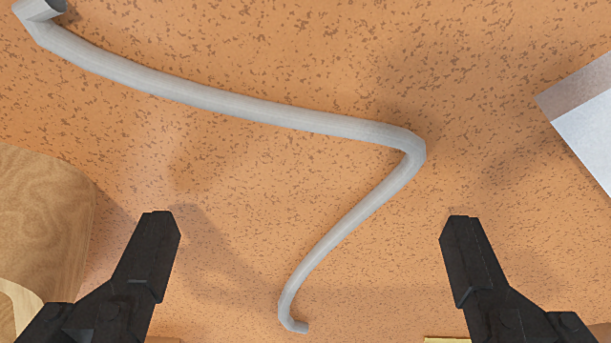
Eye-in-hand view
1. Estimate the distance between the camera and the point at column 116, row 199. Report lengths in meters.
approximately 0.132 metres
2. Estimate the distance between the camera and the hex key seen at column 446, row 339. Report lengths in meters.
approximately 0.224 metres
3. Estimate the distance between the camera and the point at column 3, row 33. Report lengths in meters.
approximately 0.088 metres
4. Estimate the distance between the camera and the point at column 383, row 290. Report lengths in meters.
approximately 0.182 metres
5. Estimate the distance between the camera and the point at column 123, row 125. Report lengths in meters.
approximately 0.108 metres
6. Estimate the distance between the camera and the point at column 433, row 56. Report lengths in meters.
approximately 0.092 metres
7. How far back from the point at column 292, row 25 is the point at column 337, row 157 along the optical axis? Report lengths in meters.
approximately 0.031 metres
